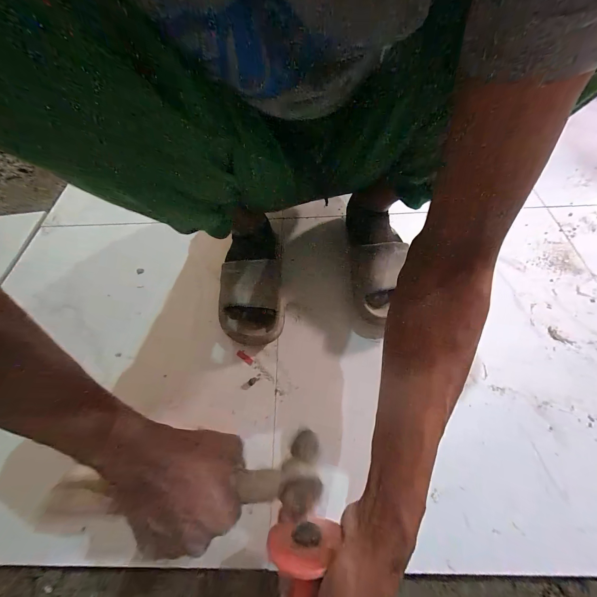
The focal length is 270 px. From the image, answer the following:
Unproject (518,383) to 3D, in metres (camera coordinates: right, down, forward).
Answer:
(0.350, 0.135, 0.437)

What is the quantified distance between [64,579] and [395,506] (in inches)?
18.51

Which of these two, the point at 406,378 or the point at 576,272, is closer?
the point at 406,378

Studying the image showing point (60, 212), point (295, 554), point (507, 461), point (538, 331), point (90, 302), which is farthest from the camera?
point (60, 212)

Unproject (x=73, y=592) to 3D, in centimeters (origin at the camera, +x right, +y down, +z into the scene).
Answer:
(-29.5, 38.3, 36.5)

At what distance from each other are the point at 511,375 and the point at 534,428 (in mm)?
76

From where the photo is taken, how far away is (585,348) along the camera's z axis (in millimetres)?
465

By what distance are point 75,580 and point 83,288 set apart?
46.2cm

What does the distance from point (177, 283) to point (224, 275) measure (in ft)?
0.42

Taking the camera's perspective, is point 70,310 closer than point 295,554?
No

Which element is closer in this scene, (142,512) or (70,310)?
(142,512)

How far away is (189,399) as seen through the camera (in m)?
0.45

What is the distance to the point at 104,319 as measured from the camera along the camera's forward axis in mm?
540

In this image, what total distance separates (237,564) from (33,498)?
32.3 cm

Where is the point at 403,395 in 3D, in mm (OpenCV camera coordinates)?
(102, 95, 269)

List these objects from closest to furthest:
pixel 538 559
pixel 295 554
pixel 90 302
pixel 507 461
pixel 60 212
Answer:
pixel 295 554
pixel 538 559
pixel 507 461
pixel 90 302
pixel 60 212

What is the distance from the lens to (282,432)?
1.377 ft

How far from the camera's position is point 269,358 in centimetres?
47.7

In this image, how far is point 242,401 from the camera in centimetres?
44.3

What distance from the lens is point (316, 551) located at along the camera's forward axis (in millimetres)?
249

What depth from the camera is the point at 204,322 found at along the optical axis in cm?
51.4

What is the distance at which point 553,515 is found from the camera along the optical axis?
36.3 centimetres

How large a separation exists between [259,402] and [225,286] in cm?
21.4
